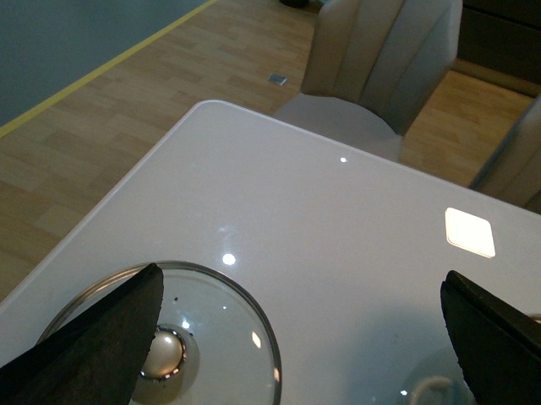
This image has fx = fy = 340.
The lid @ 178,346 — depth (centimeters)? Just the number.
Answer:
28.7
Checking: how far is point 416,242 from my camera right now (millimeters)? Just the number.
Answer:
527
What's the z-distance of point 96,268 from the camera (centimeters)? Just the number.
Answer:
39.5
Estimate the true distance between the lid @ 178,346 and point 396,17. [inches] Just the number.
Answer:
51.1
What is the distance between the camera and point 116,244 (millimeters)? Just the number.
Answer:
422
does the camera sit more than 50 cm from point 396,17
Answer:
Yes
